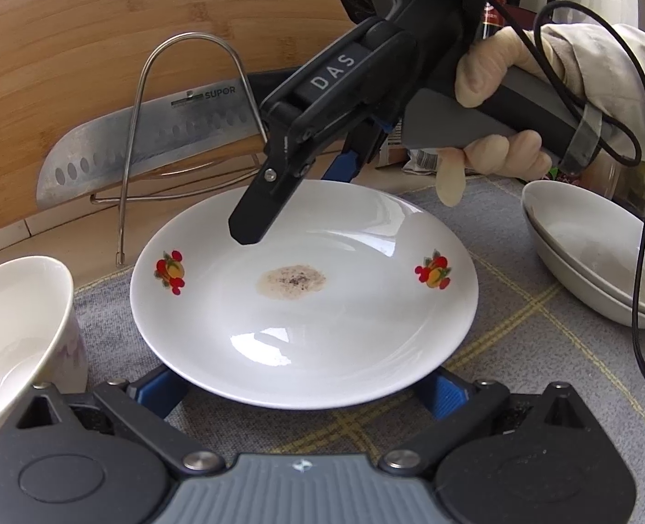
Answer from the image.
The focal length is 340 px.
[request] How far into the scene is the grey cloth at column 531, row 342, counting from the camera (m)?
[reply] Estimated at 0.167 metres.
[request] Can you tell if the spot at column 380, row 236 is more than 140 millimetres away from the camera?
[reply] Yes
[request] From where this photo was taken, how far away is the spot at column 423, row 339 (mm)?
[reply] Estimated at 145 millimetres.
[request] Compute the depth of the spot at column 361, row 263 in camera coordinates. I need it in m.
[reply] Looks like 0.203 metres.
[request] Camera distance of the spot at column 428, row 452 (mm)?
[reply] Depth: 61 millimetres.
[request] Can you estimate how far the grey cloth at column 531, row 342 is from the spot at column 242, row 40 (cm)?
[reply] My estimate is 29.0 centimetres.
